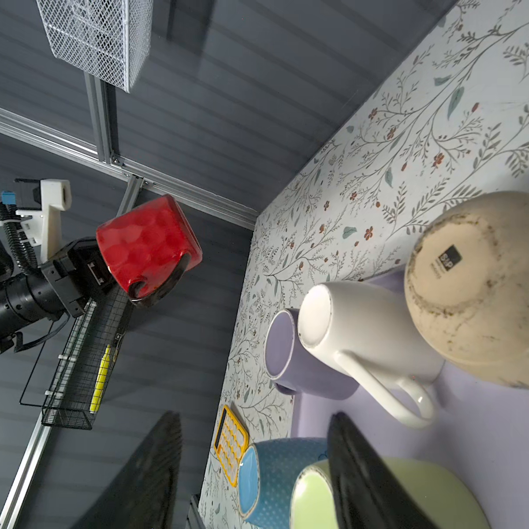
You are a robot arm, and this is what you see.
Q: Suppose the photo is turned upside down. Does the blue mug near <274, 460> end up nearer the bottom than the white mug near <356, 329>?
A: no
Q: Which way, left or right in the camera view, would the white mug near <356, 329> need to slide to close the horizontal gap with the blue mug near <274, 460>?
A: left
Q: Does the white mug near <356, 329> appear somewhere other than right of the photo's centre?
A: no
